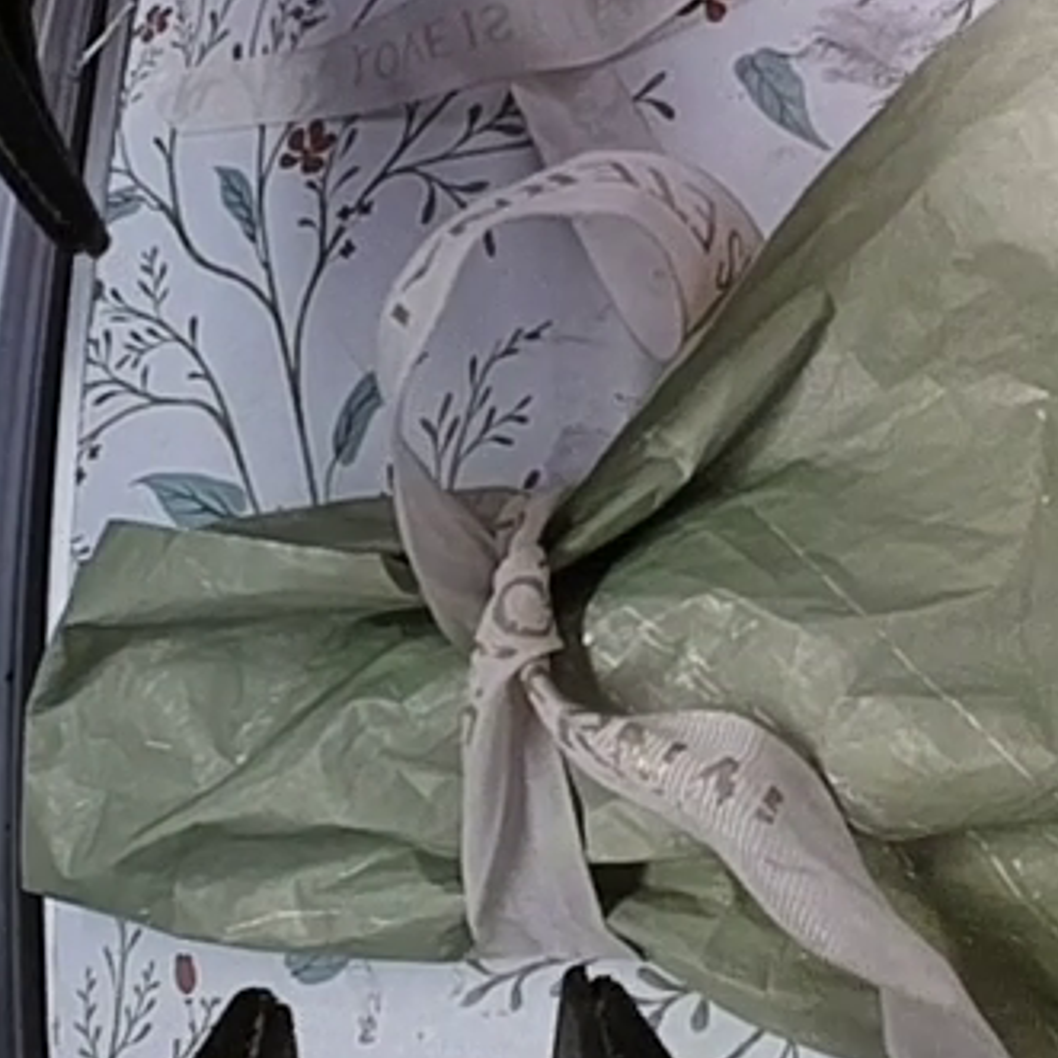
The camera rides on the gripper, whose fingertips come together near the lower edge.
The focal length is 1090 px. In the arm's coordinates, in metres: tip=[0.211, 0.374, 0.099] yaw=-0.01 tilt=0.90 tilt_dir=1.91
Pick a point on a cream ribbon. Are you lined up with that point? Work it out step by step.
Cream ribbon: pixel (720, 768)
Where the gripper would land if it went straight down: (641, 960)
Gap right in the picture ≈ 0.024 m
Gap up in the picture ≈ 0.026 m
Picture right, in the arm's axes = (cos(yaw), sin(yaw)) = (cos(-0.01), sin(-0.01)) = (1.000, -0.010)
Picture up, in the arm's axes = (-sin(yaw), cos(yaw)) = (0.010, 1.000)
Move = gap right · picture right + gap up · picture up = 0.024 · (1.000, -0.010) + 0.026 · (0.010, 1.000) = (0.024, 0.026) m
Target = tip + move = (0.211, 0.374) + (0.024, 0.026) = (0.235, 0.400) m
Length of the move = √(0.024² + 0.026²) = 0.035 m
Lined up (within 0.02 m)? 0.035 ≥ 0.02, so no
